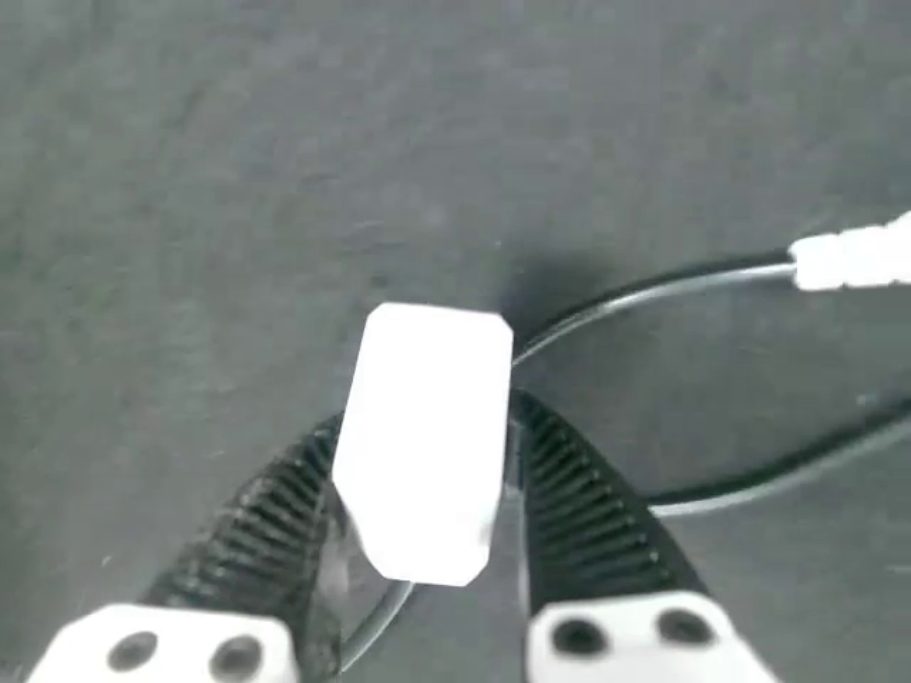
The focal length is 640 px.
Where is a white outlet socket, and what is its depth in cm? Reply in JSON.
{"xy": [423, 370], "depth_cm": 11.3}
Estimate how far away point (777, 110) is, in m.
0.107
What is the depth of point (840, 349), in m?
0.129
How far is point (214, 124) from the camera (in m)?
0.118
